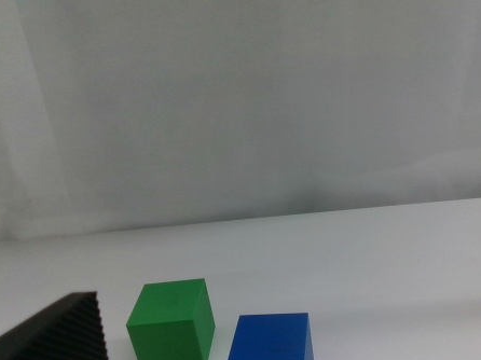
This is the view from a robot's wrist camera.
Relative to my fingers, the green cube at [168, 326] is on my left.
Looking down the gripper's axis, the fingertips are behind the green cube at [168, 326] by 0.20 metres.
